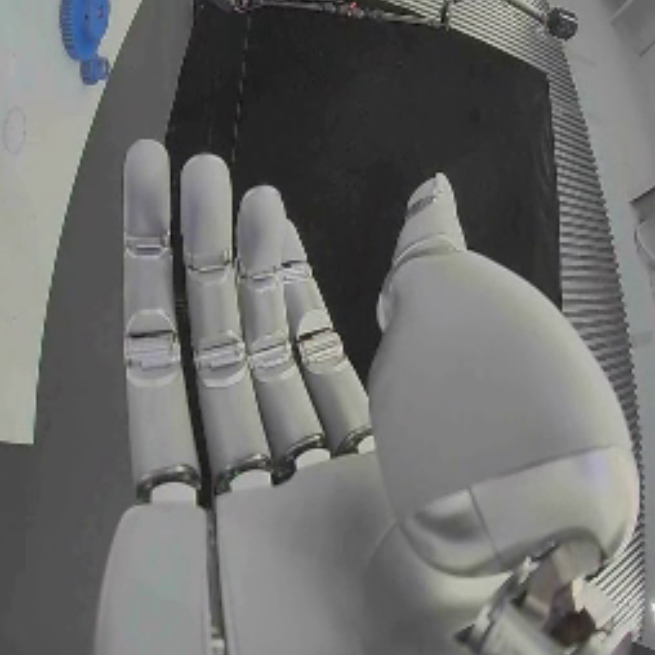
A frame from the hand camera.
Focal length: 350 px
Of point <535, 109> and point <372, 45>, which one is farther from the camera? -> Point <535, 109>
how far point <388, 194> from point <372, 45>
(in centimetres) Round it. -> Approx. 40 cm
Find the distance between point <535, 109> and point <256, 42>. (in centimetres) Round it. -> Approx. 106 cm
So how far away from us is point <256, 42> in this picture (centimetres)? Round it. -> Approx. 84 cm
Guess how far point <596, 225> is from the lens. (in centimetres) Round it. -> Approx. 128 cm
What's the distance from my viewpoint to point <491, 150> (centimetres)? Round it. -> Approx. 102 cm
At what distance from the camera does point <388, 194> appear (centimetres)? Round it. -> Approx. 94 cm
